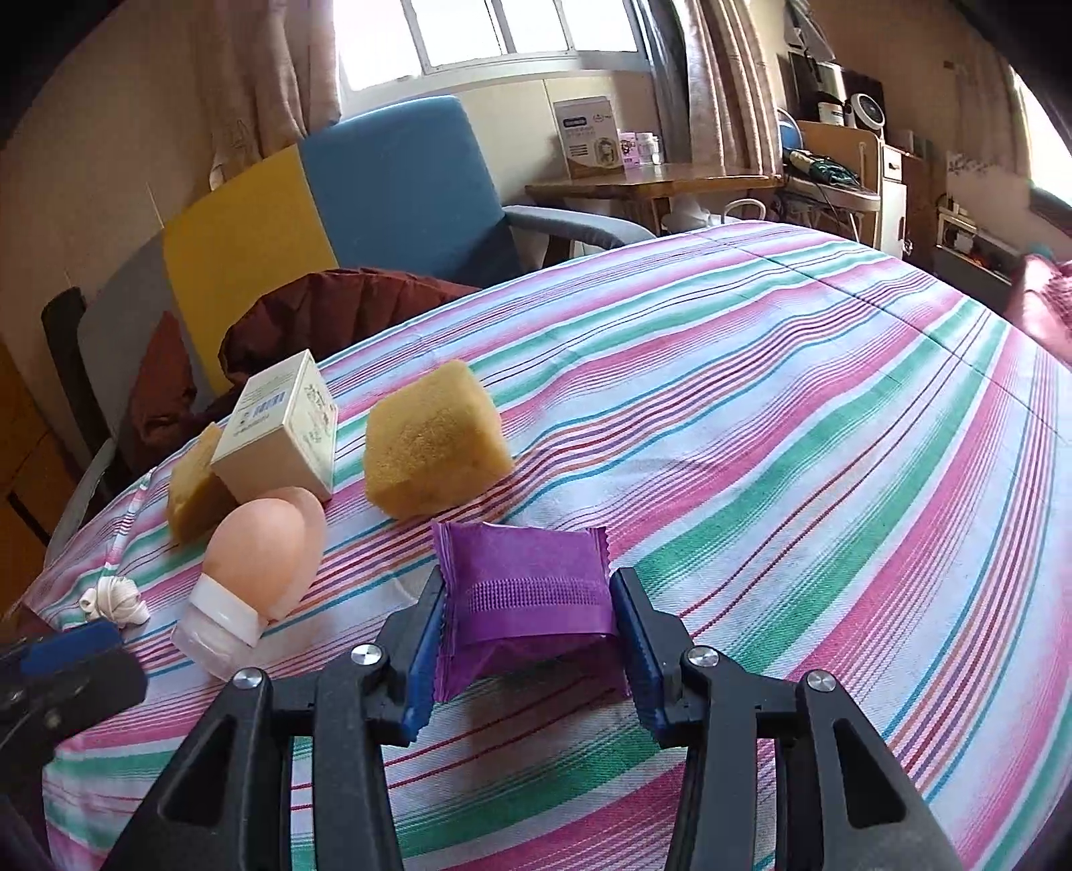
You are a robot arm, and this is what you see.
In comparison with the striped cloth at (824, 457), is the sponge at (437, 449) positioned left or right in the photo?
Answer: left
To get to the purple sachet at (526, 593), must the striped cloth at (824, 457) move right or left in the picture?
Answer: left
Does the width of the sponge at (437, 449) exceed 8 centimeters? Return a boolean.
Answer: false
